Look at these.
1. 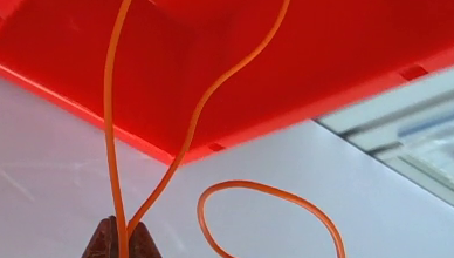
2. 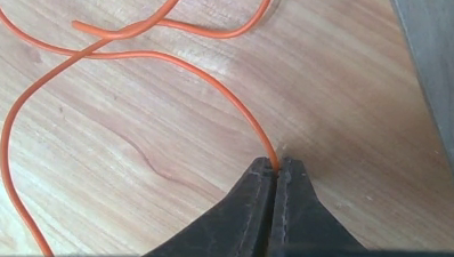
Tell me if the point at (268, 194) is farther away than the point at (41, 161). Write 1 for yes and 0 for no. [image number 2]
0
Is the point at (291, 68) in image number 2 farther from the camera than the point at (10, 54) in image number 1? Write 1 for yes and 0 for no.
0
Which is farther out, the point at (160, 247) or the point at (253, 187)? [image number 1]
the point at (253, 187)
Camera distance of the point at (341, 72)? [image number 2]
13.3 cm
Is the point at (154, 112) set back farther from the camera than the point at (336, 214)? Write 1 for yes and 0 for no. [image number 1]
0
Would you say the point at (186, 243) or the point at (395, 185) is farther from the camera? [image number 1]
the point at (395, 185)
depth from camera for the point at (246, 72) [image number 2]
14.6 cm
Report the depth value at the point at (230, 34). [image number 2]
14.2 cm
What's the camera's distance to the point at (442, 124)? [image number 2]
10.1 cm
